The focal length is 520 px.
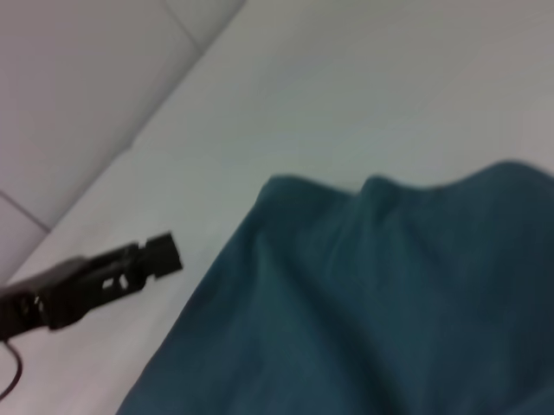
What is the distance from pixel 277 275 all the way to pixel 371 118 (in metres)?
0.166

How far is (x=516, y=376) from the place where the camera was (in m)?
0.230

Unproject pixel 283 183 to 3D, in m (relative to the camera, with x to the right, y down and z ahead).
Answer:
(0.001, -0.022, 0.438)

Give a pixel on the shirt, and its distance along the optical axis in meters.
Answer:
(372,311), 0.298 meters

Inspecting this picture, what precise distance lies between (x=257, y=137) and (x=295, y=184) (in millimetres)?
133

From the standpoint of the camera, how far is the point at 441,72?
428 mm

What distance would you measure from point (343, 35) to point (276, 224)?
28.7cm

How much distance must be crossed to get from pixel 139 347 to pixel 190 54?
57.8cm

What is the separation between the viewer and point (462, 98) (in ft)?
1.274

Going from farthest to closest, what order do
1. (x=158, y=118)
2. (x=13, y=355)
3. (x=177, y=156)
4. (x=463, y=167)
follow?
(x=158, y=118), (x=177, y=156), (x=13, y=355), (x=463, y=167)

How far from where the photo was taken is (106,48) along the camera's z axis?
76.8 centimetres

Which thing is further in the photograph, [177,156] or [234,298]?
[177,156]

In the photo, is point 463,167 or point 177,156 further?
point 177,156

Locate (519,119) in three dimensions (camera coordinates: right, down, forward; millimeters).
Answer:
(152, -58, 339)

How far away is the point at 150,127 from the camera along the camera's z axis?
77.4cm

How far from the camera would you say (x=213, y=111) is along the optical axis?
669 mm

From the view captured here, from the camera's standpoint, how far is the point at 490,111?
36.1 centimetres

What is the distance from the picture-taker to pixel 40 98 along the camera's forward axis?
71.3cm
